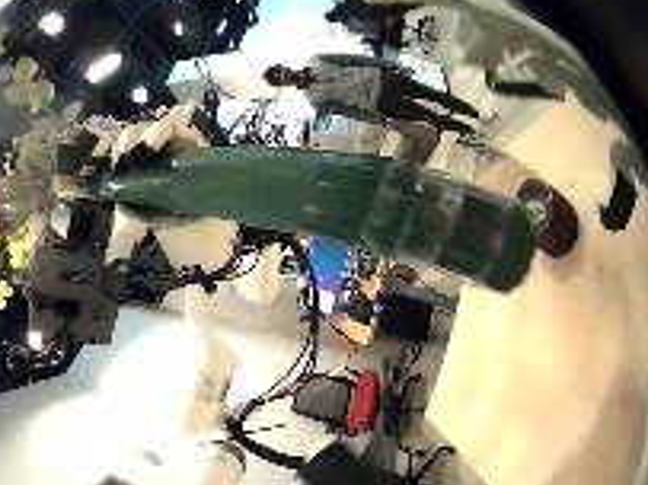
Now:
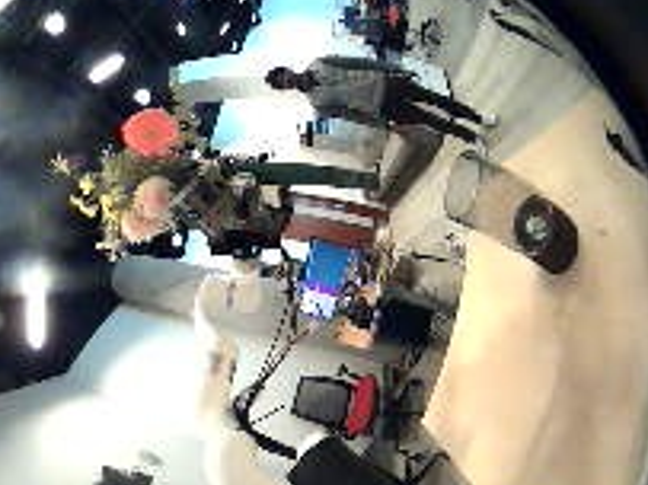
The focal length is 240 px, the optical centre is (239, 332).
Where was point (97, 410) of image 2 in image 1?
[97, 409]
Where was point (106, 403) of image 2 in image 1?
[107, 403]
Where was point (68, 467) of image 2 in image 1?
[67, 467]
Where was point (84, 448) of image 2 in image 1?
[84, 448]
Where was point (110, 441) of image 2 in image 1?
[109, 442]
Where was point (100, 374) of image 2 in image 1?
[101, 374]
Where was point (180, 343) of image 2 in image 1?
[180, 341]
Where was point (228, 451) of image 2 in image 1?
moved
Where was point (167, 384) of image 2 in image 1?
[167, 383]
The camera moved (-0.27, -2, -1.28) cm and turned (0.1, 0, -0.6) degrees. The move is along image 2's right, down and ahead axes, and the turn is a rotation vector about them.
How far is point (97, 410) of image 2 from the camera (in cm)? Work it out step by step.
Same point in image 1: (97, 409)
Lens distortion: too large to triangulate
Estimated depth ~ 203.5 cm
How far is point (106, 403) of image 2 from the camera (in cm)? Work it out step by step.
Same point in image 1: (107, 403)
Lens distortion: too large to triangulate
Estimated depth ~ 214.4 cm
